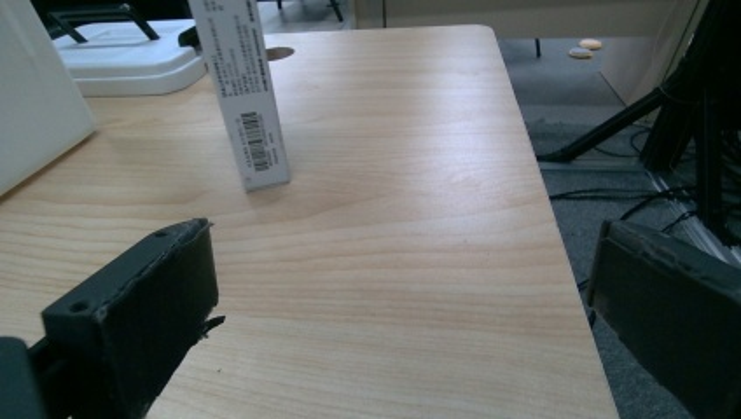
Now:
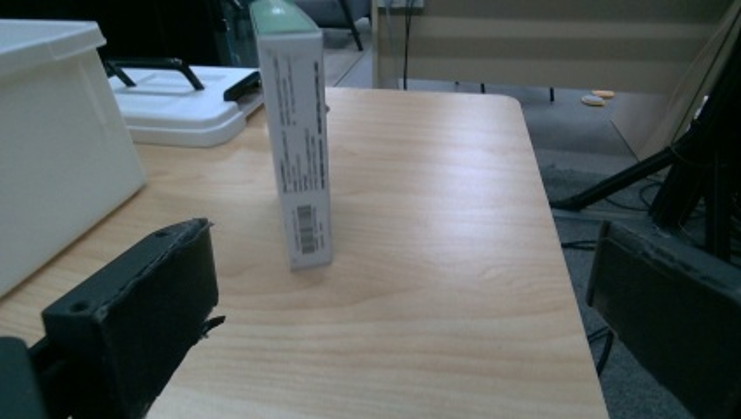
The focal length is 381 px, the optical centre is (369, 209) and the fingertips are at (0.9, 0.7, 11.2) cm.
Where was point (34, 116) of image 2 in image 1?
out of view
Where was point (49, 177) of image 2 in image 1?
out of view
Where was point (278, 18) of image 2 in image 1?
out of view
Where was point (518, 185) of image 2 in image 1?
[489, 100]
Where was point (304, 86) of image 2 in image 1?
out of view
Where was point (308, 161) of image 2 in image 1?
[244, 57]
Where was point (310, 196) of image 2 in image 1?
[253, 100]
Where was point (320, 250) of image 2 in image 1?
[275, 166]
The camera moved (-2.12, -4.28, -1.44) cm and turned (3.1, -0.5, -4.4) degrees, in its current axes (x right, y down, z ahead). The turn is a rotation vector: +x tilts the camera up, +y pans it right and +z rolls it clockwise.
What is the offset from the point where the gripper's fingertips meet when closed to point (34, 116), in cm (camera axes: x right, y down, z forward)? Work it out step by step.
In image 1: out of view, so can't triangulate
Estimated depth: about 22.7 cm
Right of the camera: about -20.2 cm
Down from the camera: about -5.6 cm
Offset = (right, down, depth) - fingertips = (-20.2, -5.6, 22.7) - (0.9, 0.7, 11.2) = (-21.1, -6.3, 11.5) cm
Between the fingers? no
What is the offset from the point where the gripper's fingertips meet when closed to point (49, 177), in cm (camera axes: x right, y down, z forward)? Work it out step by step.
In image 1: out of view, so can't triangulate
Estimated depth: about 24.2 cm
Right of the camera: about -20.5 cm
Down from the camera: about -2.1 cm
Offset = (right, down, depth) - fingertips = (-20.5, -2.1, 24.2) - (0.9, 0.7, 11.2) = (-21.4, -2.8, 13.0) cm
Between the fingers? no
